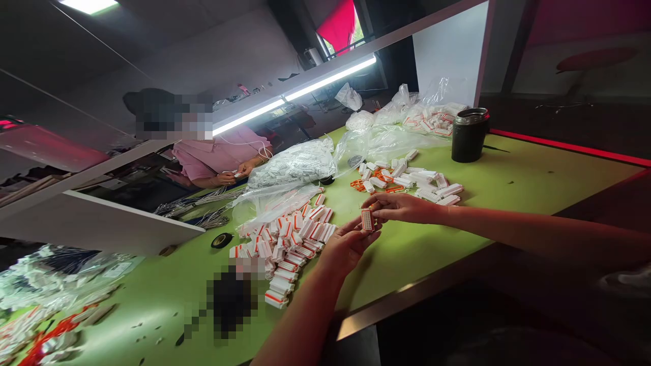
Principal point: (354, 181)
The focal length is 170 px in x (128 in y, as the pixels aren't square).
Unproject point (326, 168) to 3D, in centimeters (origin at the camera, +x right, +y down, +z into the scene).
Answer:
(-9.5, -6.0, 55.5)

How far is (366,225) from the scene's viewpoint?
0.303m

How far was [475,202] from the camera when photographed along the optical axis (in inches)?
13.54

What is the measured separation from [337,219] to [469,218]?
29.3 cm

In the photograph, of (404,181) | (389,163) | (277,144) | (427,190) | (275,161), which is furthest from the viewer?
(277,144)

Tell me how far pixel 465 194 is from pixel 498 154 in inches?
7.26

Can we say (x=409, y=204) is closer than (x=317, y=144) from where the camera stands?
Yes

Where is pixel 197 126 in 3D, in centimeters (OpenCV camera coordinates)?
(-63.2, -29.6, 66.9)

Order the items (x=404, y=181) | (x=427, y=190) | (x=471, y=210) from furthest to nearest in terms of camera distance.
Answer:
(x=404, y=181) → (x=427, y=190) → (x=471, y=210)

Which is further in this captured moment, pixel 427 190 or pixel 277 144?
pixel 277 144

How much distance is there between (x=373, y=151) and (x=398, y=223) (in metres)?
0.269

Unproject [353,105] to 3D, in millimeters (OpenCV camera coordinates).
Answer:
(-3, -472, 768)

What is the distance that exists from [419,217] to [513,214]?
0.117m

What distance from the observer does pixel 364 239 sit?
320 mm

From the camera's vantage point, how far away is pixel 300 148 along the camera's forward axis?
24.14 inches

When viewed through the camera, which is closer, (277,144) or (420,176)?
(420,176)

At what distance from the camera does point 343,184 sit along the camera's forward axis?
0.534 metres

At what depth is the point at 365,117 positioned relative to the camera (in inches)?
30.19

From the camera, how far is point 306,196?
1.712 ft

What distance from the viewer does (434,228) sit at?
1.076 ft

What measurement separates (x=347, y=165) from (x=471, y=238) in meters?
0.427

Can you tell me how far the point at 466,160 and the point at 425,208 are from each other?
277mm

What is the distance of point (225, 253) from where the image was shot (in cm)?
50.1
